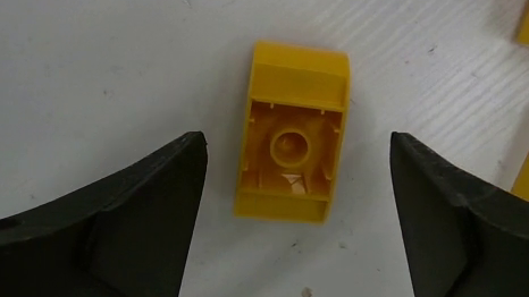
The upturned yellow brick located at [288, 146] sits 0.5 cm from the gripper's fingertips.
